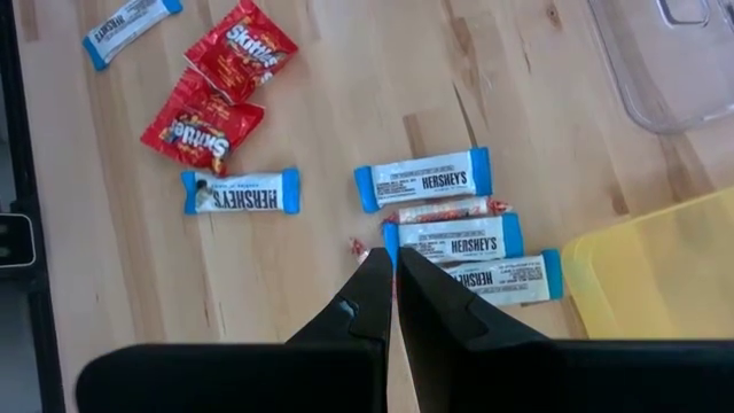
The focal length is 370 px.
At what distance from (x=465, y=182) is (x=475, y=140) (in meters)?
0.035

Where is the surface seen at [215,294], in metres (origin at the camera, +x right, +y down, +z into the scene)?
(-0.116, 0.070, 0.288)

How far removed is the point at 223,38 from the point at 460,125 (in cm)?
20.3

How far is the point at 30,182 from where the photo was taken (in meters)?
0.322

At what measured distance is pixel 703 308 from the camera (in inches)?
9.44

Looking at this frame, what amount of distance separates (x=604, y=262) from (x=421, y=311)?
0.742 ft

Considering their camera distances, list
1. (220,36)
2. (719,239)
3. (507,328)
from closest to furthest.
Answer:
(507,328)
(719,239)
(220,36)

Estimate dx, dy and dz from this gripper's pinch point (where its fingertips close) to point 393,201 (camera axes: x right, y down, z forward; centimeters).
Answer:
(1.0, -2.0, 15.8)

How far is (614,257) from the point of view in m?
0.250

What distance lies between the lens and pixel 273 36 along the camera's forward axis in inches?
11.77

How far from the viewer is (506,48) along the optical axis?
277 millimetres

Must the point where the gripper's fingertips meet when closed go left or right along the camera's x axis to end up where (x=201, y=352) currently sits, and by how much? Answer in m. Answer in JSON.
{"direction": "left", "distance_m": 0.026}

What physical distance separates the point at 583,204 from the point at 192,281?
11.61 inches

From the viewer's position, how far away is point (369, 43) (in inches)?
11.52

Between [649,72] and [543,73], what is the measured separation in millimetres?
72

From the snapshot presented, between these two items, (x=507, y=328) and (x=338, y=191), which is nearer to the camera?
(x=507, y=328)

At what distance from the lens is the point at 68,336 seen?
0.301m

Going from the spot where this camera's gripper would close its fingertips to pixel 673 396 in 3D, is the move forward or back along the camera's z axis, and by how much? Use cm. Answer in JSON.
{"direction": "back", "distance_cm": 7.2}

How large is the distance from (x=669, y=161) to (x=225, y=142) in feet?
1.039

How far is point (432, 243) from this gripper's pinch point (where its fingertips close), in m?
0.153

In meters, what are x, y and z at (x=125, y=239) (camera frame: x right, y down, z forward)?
(-0.196, 0.029, 0.304)

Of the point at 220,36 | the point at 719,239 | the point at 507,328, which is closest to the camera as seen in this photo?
the point at 507,328

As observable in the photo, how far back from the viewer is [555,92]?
268 mm

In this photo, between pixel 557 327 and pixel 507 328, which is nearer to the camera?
pixel 507 328

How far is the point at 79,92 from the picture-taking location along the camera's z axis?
1.068 ft

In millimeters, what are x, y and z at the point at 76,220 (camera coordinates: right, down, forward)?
(-244, 14, 312)

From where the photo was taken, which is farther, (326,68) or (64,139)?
(64,139)
